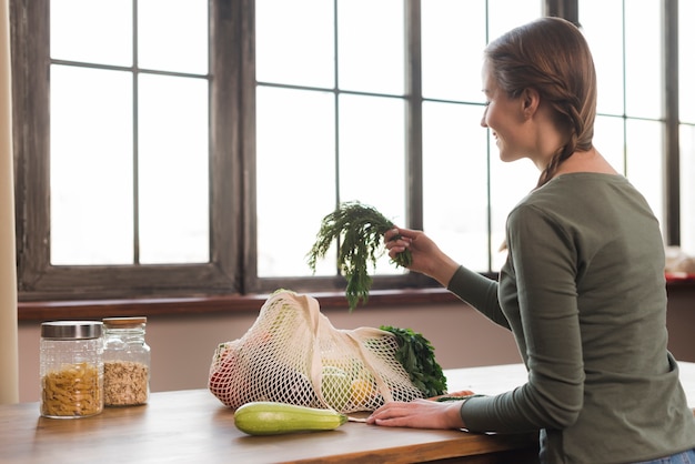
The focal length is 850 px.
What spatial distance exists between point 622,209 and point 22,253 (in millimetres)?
1816

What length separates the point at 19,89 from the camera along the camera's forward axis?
2496mm

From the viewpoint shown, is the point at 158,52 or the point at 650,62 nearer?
the point at 158,52

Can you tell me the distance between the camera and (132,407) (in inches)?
64.9

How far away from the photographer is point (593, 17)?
3748 mm

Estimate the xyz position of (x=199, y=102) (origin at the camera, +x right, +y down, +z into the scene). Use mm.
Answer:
(-491, -429, 2812)

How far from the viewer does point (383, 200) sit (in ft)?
10.5

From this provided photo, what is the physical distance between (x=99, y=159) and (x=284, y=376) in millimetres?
1377

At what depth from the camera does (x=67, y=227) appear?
102 inches

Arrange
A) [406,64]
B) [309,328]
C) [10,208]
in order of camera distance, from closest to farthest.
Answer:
[309,328], [10,208], [406,64]

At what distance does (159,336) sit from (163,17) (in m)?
1.03

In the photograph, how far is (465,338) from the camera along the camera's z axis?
323 centimetres

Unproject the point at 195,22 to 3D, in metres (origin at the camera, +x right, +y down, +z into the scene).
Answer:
(-0.50, -0.70, 2.82)

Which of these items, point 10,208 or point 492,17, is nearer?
point 10,208

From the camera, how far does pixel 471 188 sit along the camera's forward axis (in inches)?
135

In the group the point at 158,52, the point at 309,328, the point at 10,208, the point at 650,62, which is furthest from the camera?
the point at 650,62

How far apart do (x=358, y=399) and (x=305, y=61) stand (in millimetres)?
1743

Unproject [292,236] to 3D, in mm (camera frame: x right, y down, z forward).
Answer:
(-194, 18, 2994)

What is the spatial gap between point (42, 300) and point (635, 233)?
71.4 inches

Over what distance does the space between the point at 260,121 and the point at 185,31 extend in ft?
1.27

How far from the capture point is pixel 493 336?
3.30 metres

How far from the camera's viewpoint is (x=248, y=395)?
5.20 ft

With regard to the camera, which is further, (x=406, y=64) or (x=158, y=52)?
(x=406, y=64)
